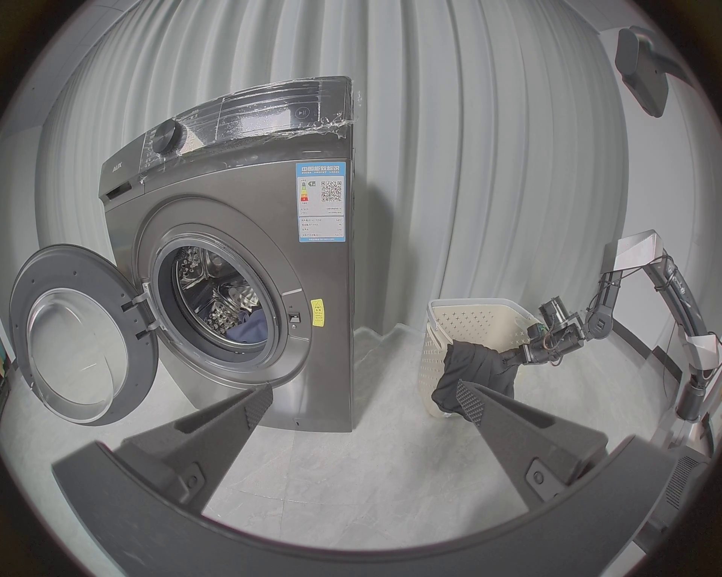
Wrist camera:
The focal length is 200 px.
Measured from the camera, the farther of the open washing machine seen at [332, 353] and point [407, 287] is point [407, 287].
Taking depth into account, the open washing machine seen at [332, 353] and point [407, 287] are 0.69 m apart.
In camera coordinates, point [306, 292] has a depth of 0.31 m.
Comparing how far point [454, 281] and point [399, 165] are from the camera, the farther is point [454, 281].
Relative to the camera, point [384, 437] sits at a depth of 0.53 m.
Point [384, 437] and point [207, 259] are 0.87 m apart.
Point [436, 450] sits 0.48 m from the camera.
